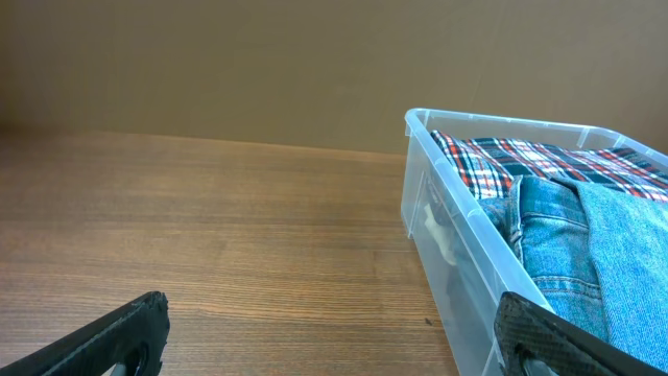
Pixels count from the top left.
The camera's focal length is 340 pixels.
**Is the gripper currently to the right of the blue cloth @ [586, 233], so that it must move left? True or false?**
False.

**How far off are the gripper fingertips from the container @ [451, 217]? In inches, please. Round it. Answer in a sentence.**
The gap is 7 inches.

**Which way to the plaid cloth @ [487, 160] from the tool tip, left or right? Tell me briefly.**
right

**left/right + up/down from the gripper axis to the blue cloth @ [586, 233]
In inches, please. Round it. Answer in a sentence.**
It's 6 inches right and 2 inches down in the gripper's frame.

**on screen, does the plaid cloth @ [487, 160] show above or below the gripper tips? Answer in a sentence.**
In the image, the plaid cloth @ [487, 160] is above the gripper tips.

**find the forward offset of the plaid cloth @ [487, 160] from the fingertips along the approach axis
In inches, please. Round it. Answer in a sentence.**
It's 9 inches.

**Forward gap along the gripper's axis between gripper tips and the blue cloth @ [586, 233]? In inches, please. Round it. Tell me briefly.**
About 4 inches, forward only.

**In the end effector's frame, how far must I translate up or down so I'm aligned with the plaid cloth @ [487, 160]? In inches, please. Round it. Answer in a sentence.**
Go 2 inches down.

